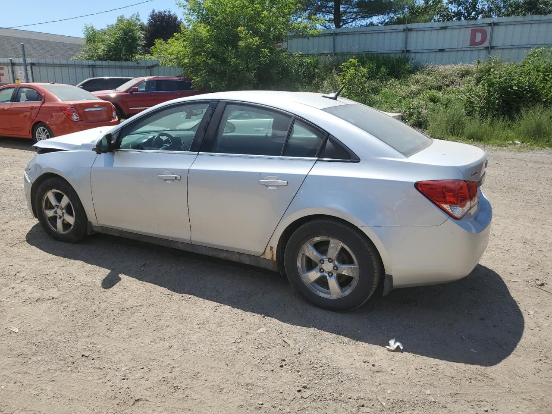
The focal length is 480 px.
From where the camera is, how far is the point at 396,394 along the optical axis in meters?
2.81

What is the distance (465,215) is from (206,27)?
16617mm

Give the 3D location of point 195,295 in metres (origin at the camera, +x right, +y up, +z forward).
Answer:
(-0.68, -0.75, 4.02)

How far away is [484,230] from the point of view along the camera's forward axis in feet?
11.4

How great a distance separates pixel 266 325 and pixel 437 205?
4.96 feet

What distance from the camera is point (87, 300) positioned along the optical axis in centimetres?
388

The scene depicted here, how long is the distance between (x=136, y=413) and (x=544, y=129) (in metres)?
12.1

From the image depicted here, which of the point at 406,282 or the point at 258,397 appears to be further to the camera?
the point at 406,282

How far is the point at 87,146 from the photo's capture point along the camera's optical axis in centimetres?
482

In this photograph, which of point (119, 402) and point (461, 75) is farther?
point (461, 75)

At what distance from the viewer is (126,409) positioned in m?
2.68

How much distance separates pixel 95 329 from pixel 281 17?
55.9ft

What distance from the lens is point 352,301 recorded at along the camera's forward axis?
360cm

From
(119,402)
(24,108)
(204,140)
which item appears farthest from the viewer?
(24,108)

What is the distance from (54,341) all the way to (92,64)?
23.6m

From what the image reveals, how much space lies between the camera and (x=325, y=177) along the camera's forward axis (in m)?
3.55

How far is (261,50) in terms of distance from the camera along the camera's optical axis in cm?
1792

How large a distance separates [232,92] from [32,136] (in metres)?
8.55

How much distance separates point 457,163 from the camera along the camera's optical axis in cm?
343

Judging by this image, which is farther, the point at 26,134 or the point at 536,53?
the point at 536,53

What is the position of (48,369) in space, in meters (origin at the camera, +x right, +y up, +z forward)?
(-1.44, -1.03, 3.02)

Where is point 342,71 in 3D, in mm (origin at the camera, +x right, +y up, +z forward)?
(2849, 5838, 20500)

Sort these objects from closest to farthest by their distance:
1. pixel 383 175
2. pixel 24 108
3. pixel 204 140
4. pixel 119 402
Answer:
pixel 119 402, pixel 383 175, pixel 204 140, pixel 24 108
